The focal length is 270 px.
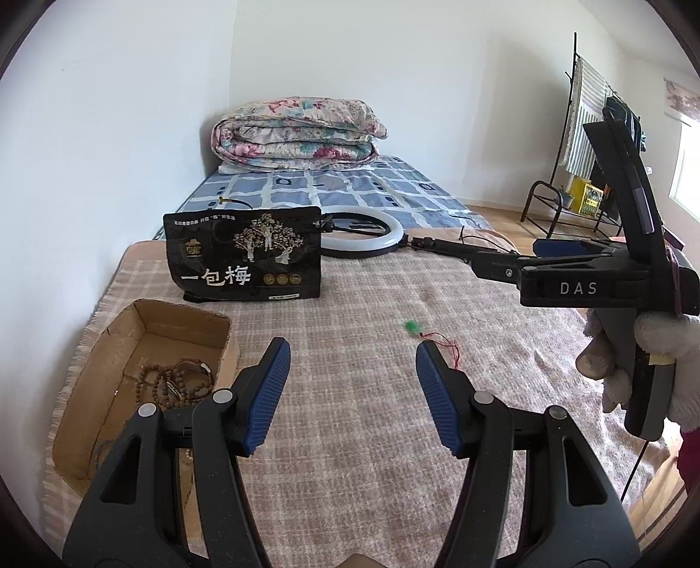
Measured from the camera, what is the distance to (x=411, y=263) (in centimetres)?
53.2

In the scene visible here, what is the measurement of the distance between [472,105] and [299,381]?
76.35 inches

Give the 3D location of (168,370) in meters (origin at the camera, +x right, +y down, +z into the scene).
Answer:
(-0.211, 0.111, 0.246)

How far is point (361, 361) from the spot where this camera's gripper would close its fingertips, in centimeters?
21.4

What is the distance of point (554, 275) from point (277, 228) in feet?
1.077

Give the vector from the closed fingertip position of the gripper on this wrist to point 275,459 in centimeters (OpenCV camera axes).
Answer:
(-7.5, 15.1, 8.6)

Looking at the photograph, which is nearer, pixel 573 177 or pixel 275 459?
pixel 275 459

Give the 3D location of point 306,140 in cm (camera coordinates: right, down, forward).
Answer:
(-18.8, -57.0, 103.5)

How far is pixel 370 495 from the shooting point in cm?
19.4

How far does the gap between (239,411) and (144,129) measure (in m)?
0.740

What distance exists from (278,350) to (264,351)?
245 millimetres

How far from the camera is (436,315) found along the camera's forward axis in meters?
0.414

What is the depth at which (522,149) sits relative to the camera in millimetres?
1676

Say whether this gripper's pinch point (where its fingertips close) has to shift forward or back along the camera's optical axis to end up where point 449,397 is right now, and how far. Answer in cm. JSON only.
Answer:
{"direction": "back", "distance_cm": 5.2}

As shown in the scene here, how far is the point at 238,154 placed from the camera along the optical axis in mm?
958

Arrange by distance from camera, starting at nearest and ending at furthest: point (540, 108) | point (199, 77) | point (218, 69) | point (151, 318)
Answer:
1. point (151, 318)
2. point (199, 77)
3. point (218, 69)
4. point (540, 108)

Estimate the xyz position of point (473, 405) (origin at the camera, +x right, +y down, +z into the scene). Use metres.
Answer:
(0.039, 0.041, 0.072)

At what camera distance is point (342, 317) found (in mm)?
394

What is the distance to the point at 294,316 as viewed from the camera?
38.6cm

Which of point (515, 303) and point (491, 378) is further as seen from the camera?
point (515, 303)

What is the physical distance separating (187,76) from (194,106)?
153mm

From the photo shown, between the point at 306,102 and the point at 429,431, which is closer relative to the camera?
the point at 429,431

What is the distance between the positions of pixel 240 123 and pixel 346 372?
1017mm

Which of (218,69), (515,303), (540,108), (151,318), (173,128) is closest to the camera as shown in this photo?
(151,318)

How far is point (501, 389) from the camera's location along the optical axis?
29.7 cm

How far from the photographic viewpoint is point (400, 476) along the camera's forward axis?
21.2 cm

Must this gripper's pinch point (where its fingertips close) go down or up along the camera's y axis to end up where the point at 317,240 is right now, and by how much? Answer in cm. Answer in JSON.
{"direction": "up", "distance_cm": 8.3}
